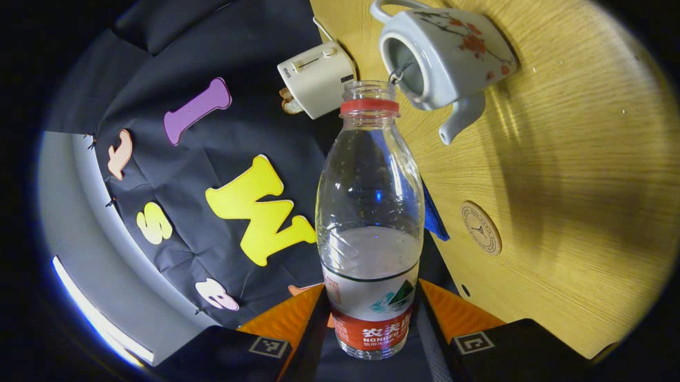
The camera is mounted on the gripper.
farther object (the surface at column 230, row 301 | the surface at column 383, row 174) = surface at column 230, row 301
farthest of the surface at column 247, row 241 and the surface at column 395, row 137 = surface at column 247, row 241
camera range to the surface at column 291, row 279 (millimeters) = 718
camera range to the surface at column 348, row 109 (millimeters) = 100
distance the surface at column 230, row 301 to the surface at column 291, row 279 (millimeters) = 376
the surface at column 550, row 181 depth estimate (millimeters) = 97
